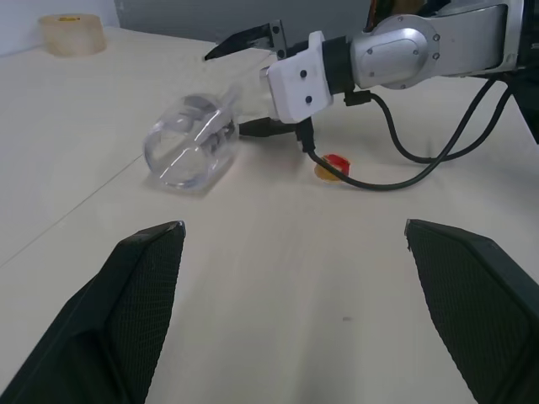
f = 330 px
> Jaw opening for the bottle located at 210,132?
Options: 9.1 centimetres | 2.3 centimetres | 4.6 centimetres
9.1 centimetres
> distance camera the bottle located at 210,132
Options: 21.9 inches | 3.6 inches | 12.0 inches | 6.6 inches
12.0 inches
